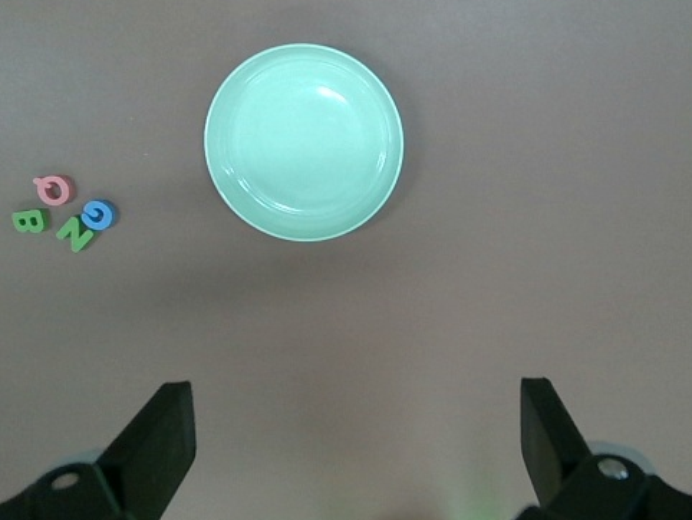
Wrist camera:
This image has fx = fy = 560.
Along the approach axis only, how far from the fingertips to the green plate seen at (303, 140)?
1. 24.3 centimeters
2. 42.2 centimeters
2.
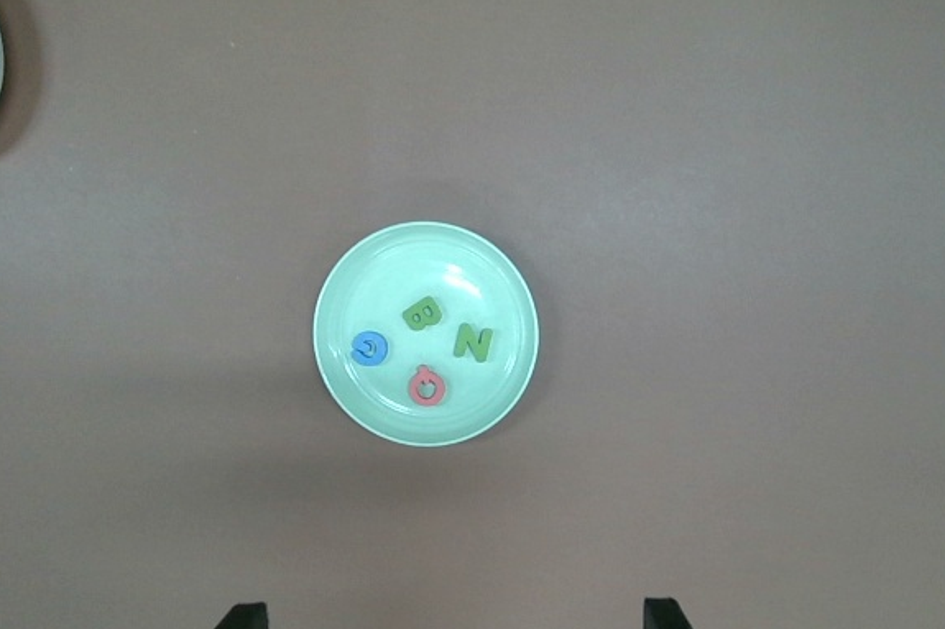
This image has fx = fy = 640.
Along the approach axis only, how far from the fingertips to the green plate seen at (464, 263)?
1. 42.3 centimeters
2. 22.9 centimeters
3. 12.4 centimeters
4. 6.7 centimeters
1.
